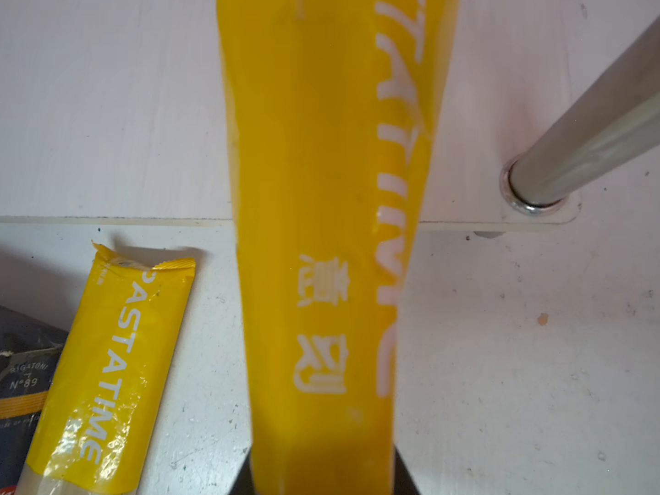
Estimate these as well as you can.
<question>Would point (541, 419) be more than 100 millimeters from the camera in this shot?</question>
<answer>yes</answer>
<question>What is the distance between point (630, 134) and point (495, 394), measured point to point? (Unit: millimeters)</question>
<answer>approx. 162 millimeters</answer>
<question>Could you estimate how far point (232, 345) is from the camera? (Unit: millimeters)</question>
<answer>approx. 227 millimeters</answer>
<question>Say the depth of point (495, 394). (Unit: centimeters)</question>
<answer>approx. 20.5 centimeters</answer>
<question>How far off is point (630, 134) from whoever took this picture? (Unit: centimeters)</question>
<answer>approx. 9.8 centimeters</answer>
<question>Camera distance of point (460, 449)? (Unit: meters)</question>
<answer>approx. 0.202 meters</answer>
